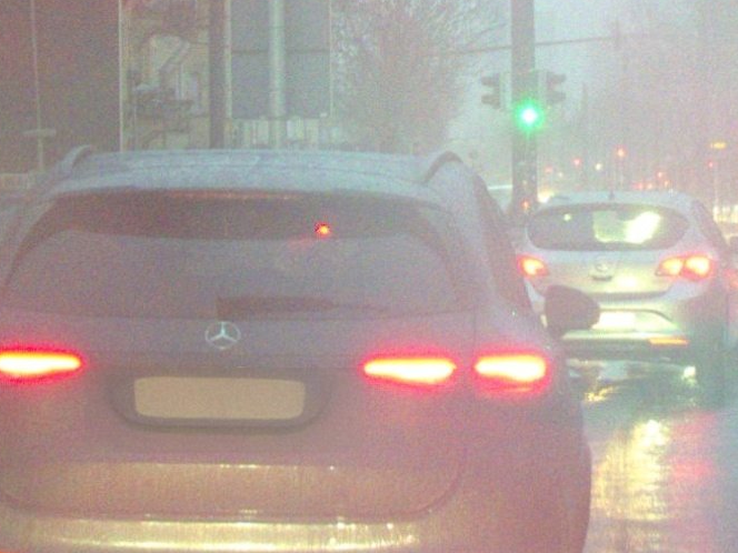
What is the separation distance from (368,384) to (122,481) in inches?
25.3

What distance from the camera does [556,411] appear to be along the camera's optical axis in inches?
368

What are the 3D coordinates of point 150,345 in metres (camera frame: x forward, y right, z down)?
(9.28, -0.53, 0.17)

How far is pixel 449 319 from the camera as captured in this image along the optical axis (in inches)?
366

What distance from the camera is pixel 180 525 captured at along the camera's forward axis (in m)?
9.29

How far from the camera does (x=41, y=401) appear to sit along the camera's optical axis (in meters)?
9.33

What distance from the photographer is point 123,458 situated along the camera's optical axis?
922 cm

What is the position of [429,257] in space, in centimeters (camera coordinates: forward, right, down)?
(937, 15, -5)

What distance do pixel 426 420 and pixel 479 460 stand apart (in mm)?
163

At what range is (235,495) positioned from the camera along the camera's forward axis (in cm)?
928

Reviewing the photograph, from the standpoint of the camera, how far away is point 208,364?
9.29m

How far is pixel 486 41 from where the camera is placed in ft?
30.9

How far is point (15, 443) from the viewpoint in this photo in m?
9.29

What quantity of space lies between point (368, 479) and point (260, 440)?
0.28 m

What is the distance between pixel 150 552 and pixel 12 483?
37 cm

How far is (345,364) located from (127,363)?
0.53 m

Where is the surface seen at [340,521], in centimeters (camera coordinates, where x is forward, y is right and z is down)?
(925, -7, 59)
